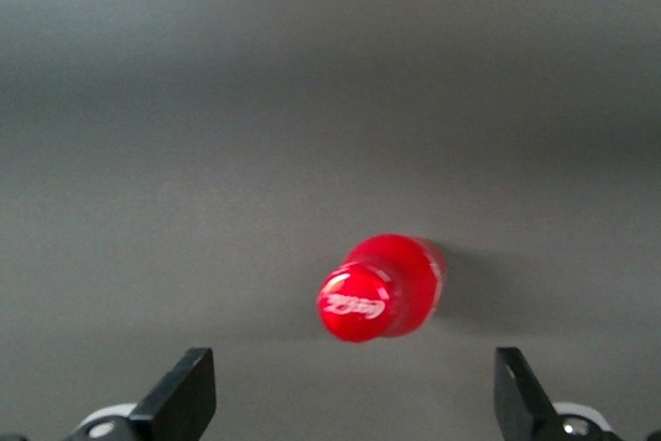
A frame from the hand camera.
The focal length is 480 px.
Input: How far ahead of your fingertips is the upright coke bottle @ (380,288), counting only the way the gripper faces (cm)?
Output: About 1.8 centimeters.
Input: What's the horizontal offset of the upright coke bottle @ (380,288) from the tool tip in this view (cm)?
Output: 1.0 centimeters right or so.
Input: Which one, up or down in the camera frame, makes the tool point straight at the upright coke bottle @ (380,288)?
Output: Camera frame says up.
